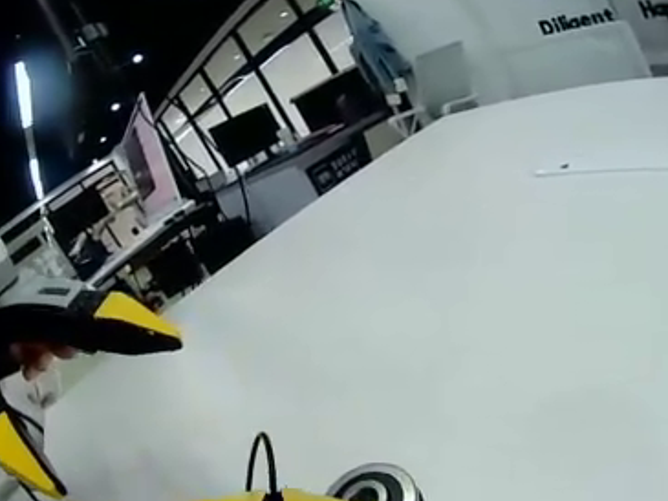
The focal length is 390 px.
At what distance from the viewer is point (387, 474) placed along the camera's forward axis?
0.447 feet

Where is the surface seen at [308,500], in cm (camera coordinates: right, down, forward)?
(-0.4, 6.5, 8.7)

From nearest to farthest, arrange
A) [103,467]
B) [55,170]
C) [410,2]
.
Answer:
[103,467], [410,2], [55,170]

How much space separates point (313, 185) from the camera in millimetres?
2112

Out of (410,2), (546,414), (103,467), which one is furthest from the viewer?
(410,2)

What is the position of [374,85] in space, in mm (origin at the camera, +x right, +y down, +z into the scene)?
(292, -1062, 2333)

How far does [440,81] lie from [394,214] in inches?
78.93

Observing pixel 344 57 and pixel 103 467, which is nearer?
pixel 103 467

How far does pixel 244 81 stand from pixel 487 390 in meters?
4.415

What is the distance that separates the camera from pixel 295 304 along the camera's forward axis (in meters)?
0.375

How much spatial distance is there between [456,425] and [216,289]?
44.3cm

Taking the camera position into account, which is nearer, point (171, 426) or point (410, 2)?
point (171, 426)

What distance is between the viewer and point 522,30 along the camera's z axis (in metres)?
1.763

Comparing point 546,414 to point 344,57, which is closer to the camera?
point 546,414

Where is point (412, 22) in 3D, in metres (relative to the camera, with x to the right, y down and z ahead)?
(0.535, -1.387, 2.044)

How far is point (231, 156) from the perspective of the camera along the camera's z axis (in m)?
2.458

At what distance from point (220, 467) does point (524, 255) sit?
0.261 m

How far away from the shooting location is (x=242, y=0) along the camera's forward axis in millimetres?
3297

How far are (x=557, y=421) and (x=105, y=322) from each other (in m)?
0.219

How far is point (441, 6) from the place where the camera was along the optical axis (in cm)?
187.4

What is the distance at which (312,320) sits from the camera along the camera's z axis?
32.9 cm

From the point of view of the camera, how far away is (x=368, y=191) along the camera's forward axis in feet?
2.149
